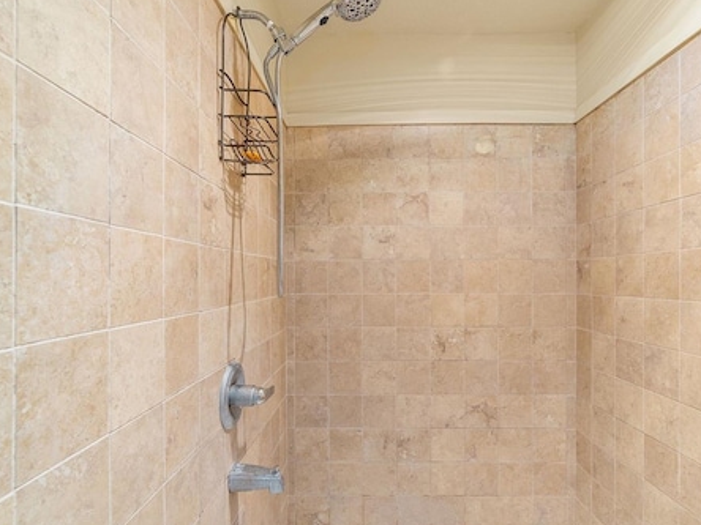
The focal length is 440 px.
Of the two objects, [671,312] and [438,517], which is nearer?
[671,312]

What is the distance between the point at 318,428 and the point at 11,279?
1.68m

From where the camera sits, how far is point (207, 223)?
42.4 inches

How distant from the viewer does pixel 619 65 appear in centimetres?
166

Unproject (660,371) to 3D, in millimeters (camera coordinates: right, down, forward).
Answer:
(999, 351, 1365)

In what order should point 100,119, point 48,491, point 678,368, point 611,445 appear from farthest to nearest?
point 611,445 > point 678,368 > point 100,119 > point 48,491

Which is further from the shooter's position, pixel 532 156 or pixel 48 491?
pixel 532 156

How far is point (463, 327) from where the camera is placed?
1968 millimetres

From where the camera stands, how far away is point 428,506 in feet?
6.33

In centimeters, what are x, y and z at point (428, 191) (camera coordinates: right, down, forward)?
(36, -32, 200)

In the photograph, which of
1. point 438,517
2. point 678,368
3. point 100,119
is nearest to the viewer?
point 100,119

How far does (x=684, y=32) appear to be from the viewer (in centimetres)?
130

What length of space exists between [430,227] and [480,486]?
1186mm

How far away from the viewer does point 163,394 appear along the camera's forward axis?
84 centimetres

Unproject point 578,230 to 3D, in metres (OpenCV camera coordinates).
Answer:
(1.03, -0.14, 1.94)

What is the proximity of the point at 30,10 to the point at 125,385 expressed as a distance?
0.52 metres

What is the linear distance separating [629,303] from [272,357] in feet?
4.41

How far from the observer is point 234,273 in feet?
4.21

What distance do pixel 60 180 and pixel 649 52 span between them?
5.74 feet

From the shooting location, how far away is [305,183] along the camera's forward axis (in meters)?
2.04

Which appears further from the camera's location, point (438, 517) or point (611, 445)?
point (438, 517)

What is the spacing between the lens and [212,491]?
1064mm

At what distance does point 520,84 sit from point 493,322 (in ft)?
3.57
